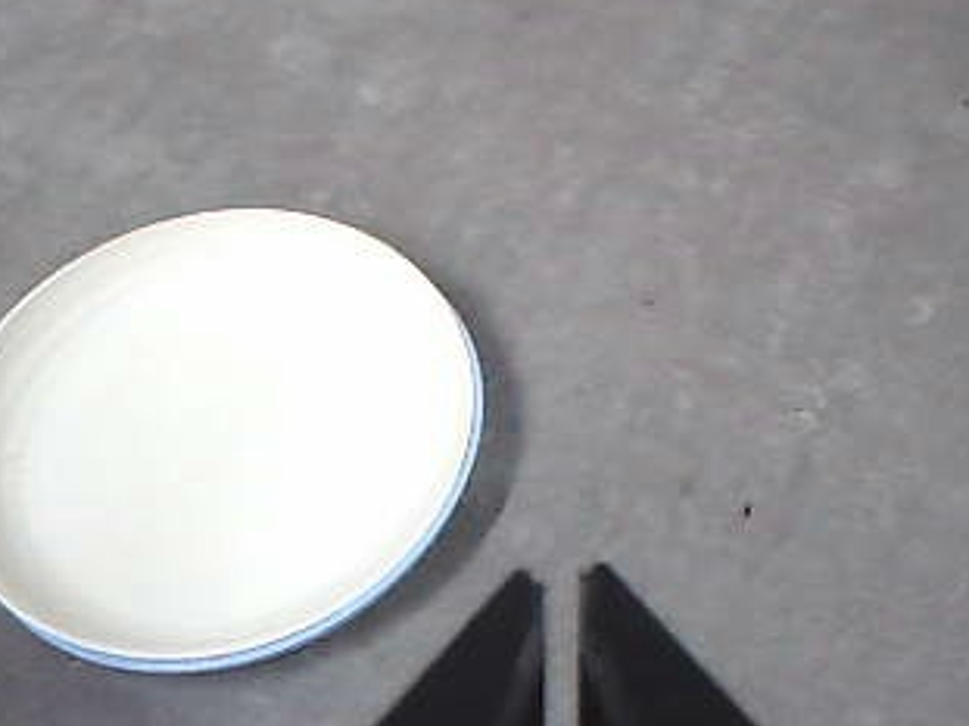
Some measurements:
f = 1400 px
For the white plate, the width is 198mm.
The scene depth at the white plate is 558mm.
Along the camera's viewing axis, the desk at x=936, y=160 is 622mm out.
